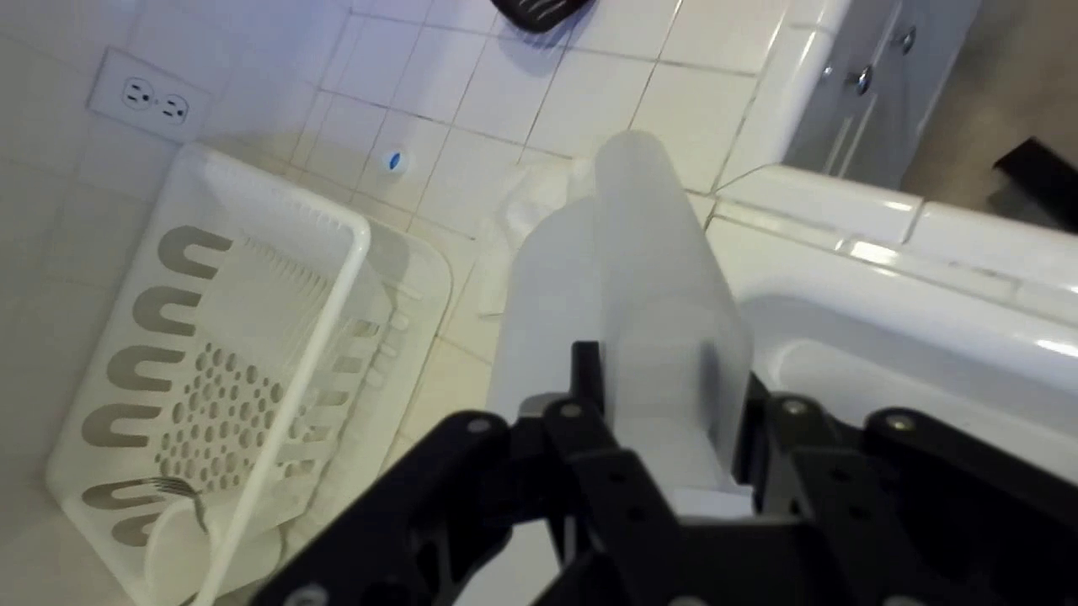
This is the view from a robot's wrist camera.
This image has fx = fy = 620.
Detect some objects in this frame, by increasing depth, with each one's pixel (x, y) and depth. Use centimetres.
white sink: [858, 338]; 58.5 cm
white paper towel: [533, 191]; 62.6 cm
white power outlet: [136, 93]; 71.3 cm
gray cabinet: [889, 62]; 72.7 cm
white bottle cap: [397, 161]; 75.1 cm
white dish rack: [256, 364]; 76.4 cm
metal fork: [167, 485]; 80.9 cm

